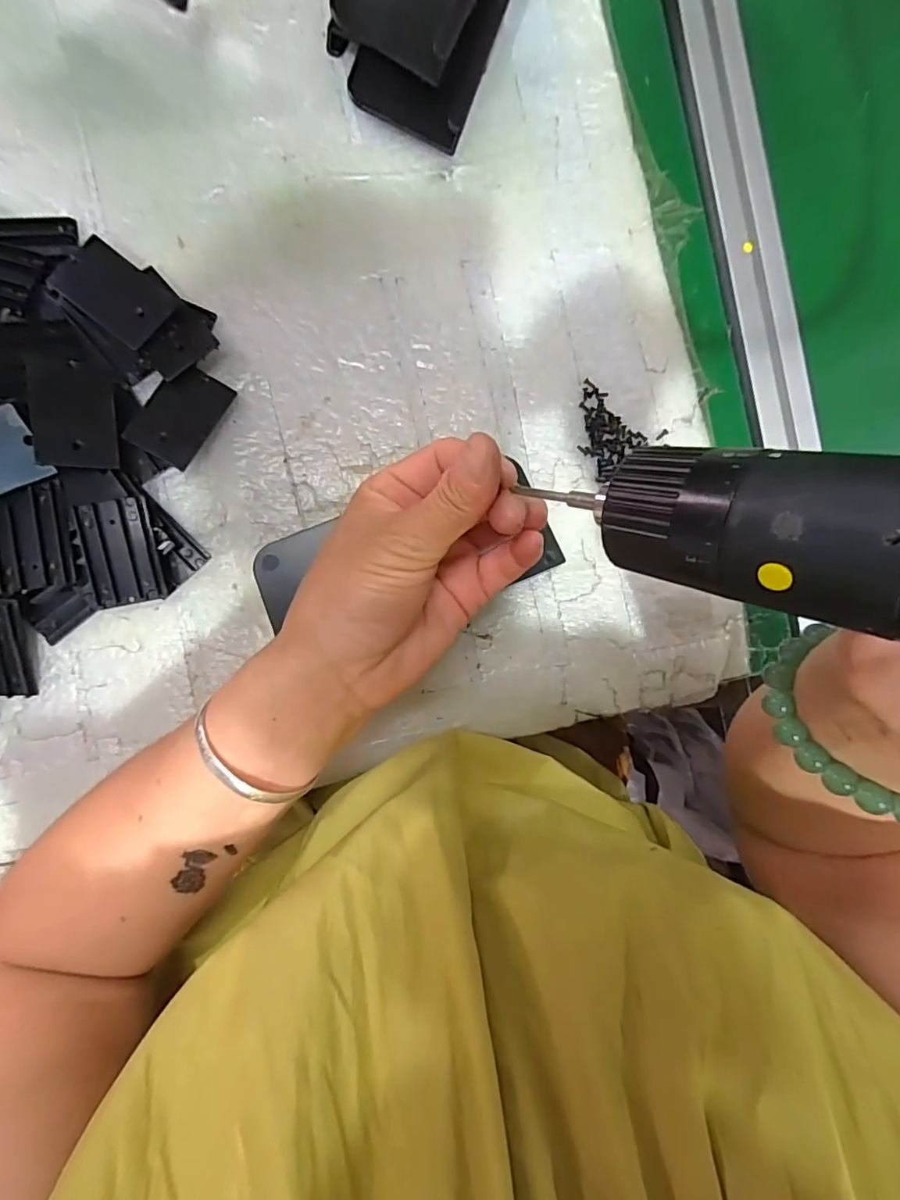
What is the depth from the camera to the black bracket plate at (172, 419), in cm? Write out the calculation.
Edge pixels: (207, 374), (151, 456)
True size across the view ≈ 5.5 cm
Size in pixels = √((207 − 151)² + (456 − 374)²) = 99 px
Focal length ≈ 520 px
Depth = focal length × true size / size in pixels = 520 × 5.5 / 99 = 28.9 cm
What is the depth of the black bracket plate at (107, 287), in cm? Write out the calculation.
Edge pixels: (67, 257), (158, 329)
True size across the view ≈ 6.1 cm
Size in pixels = √((158 − 67)² + (329 − 257)²) = 116 px
Depth = focal length × true size / size in pixels = 520 × 6.1 / 116 = 27.3 cm
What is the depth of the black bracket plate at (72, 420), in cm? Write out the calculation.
Edge pixels: (72, 361), (72, 468)
True size across the view ≈ 5.5 cm
Size in pixels = 468 − 361 = 107 px
Depth = focal length × true size / size in pixels = 520 × 5.5 / 107 = 26.7 cm
